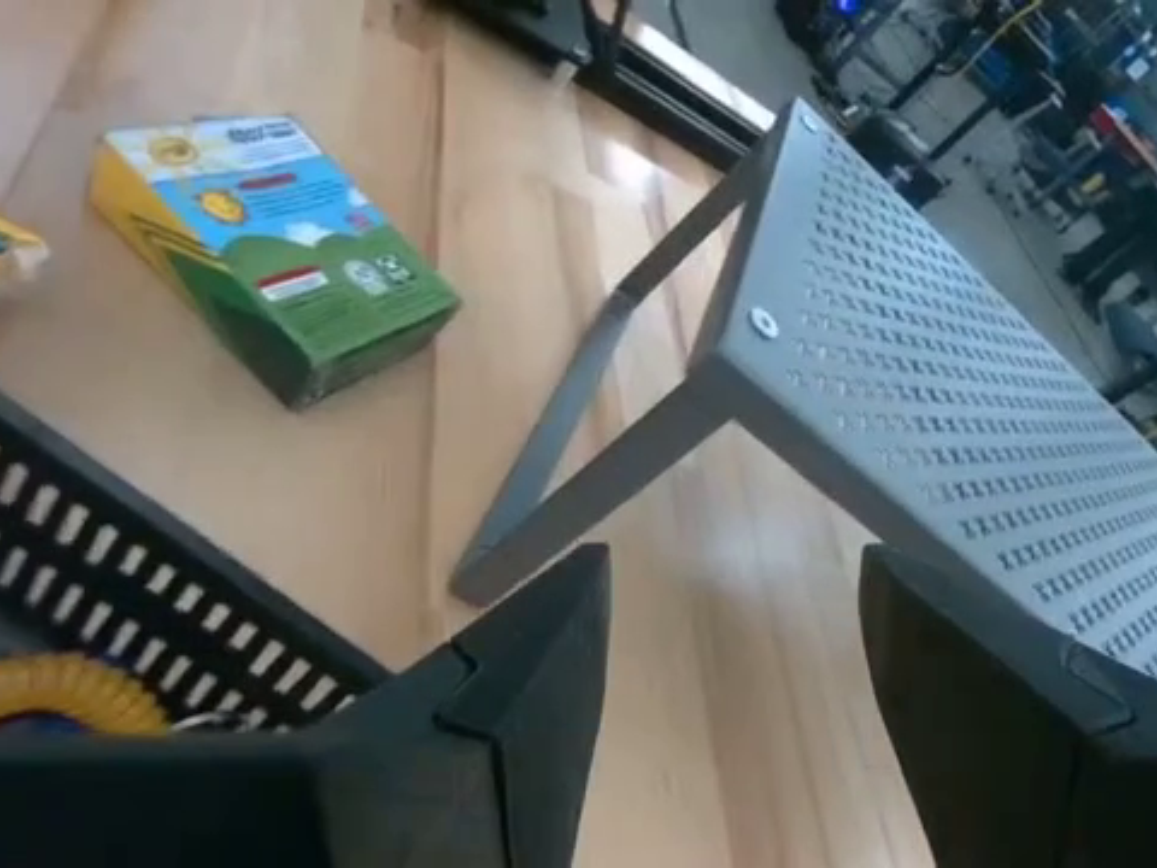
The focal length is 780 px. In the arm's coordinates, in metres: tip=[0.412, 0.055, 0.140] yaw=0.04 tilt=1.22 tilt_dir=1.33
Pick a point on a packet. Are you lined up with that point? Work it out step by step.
Packet: at (273, 254)
Spot straight below the gripper: (346, 845)
Gap right in the image ~ -0.083 m
Gap up in the image ~ 0.153 m
Image right, in the arm's axes = (cos(yaw), sin(yaw)) = (cos(0.04), sin(0.04)) = (0.999, 0.040)
Image up, in the arm's axes = (-sin(yaw), cos(yaw)) = (-0.040, 0.999)
Move = gap right * image right + gap up * image up = -0.083 * (0.999, 0.040) + 0.153 * (-0.040, 0.999) = (-0.089, 0.150) m
Target = tip + move = (0.412, 0.055) + (-0.089, 0.150) = (0.323, 0.205) m
Length of the move = sqrt((-0.089)**2 + 0.150**2) = 0.174 m
Lined up (within 0.02 m)? 0.174 >= 0.02, so no
